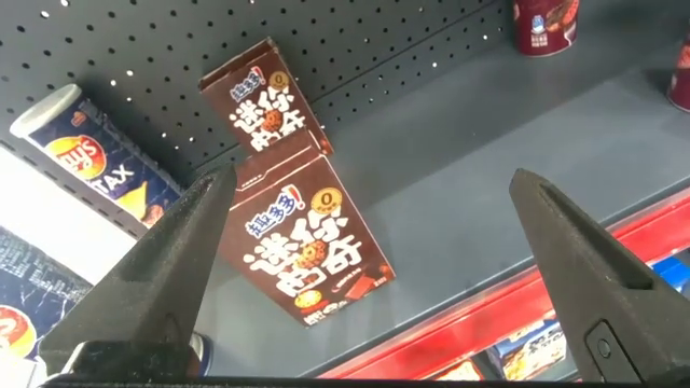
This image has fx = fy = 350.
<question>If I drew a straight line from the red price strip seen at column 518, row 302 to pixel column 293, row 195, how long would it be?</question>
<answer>197 mm.</answer>
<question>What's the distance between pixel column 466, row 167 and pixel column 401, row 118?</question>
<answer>128 mm.</answer>
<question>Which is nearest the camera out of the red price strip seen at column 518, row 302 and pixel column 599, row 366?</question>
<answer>Pixel column 599, row 366.</answer>
